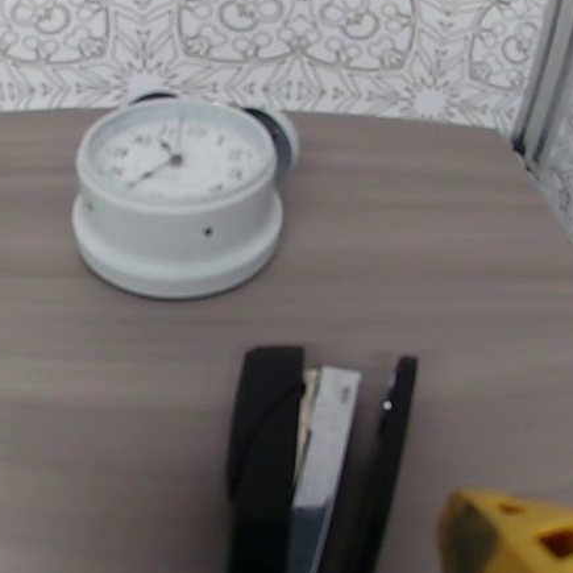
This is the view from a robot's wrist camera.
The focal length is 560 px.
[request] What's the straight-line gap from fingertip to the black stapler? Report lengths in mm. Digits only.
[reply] 99
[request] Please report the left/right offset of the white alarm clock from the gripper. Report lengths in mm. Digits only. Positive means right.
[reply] -16
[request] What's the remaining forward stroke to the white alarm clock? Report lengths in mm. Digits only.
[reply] 179
